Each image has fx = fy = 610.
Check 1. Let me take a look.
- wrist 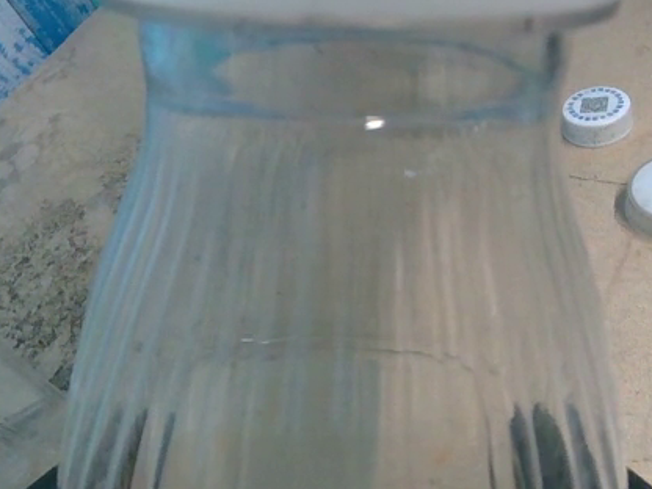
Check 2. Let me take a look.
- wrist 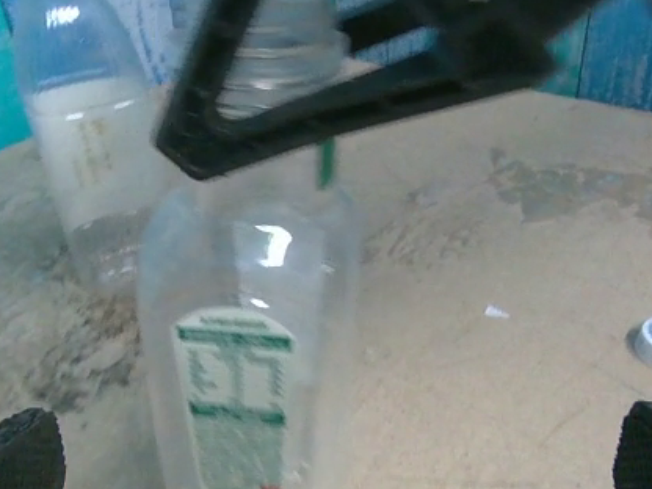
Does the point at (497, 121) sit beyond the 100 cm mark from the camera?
no
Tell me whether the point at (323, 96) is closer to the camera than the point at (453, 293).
yes
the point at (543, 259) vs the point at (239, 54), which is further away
the point at (543, 259)
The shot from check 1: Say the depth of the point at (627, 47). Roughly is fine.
approx. 31 cm
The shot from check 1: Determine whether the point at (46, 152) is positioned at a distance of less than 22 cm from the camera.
no
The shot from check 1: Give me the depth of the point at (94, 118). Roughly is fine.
approx. 50 cm
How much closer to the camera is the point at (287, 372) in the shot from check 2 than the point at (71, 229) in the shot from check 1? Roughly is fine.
23 cm
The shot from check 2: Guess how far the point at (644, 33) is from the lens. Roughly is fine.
approx. 59 cm
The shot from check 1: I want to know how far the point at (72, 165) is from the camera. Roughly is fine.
approx. 45 cm
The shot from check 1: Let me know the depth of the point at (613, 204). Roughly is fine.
approx. 25 cm
